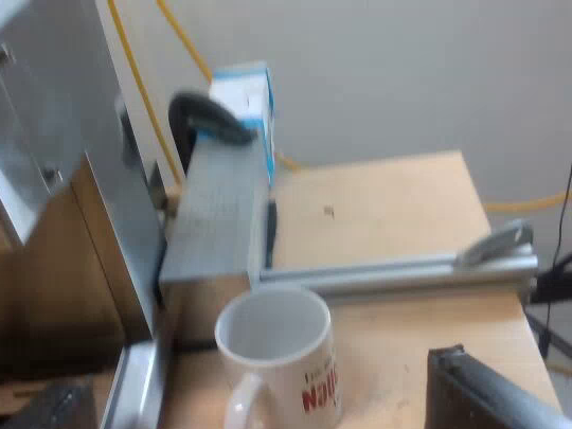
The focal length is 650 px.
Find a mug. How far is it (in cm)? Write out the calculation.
Position in the image: (273, 338)
Edge pixels: (230, 383), (337, 373)
Apparent span = √((337 - 230)² + (383 - 373)²) = 107 px
Actual span ≈ 7.6 cm
Depth = focal length · actual span / apparent span = 650 · 7.6 / 107 = 46.2 cm
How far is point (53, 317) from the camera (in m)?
0.514
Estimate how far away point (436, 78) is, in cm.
120.0
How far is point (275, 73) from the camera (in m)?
1.222
